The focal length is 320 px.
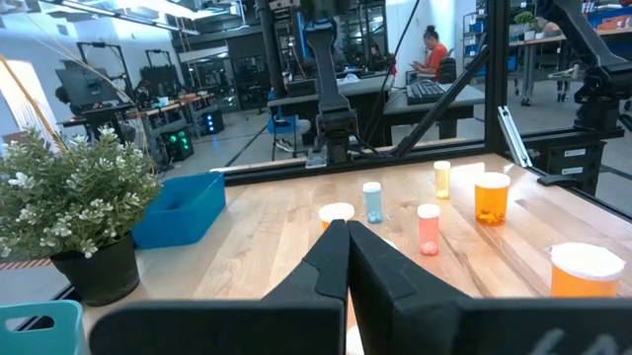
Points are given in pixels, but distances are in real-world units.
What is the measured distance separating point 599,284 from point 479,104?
2.939 ft

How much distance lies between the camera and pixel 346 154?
773 mm

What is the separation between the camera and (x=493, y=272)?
0.36 metres

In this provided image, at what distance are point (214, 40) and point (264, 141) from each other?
138.2cm

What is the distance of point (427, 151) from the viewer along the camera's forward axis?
760 millimetres

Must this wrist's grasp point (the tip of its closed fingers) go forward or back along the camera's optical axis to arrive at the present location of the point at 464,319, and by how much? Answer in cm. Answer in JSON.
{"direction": "back", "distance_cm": 7.4}

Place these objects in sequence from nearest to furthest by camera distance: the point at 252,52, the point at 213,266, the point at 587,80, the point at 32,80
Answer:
the point at 213,266, the point at 587,80, the point at 32,80, the point at 252,52

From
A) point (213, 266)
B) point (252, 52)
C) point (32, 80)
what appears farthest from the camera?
point (252, 52)

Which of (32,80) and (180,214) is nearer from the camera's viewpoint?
(180,214)

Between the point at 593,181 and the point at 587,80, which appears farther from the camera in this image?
the point at 593,181

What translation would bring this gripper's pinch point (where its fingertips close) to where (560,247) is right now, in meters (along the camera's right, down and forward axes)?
(0.202, 0.039, 0.168)

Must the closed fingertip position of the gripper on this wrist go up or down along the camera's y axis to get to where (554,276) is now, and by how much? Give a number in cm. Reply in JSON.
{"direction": "down", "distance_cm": 6.4}

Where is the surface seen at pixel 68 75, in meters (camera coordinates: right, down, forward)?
(-2.450, -1.034, 3.098)

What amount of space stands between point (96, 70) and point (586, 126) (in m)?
3.83

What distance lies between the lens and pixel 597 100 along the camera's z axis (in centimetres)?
69.4

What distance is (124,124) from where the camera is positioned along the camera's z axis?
11.410ft

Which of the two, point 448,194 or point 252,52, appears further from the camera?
point 252,52

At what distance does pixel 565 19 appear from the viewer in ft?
2.36

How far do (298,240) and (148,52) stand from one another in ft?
12.75

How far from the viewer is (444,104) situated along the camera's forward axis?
2.319ft

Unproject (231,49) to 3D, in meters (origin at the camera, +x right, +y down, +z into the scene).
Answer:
(-1.056, -1.590, 3.858)

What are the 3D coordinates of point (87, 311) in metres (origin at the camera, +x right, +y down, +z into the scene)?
(-0.289, 0.163, 0.395)

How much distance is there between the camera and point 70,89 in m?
3.11

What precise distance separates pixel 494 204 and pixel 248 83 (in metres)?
3.92

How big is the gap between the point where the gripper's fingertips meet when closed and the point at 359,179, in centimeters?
59.1

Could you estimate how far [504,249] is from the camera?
1.287 ft

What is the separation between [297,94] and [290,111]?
0.08 m
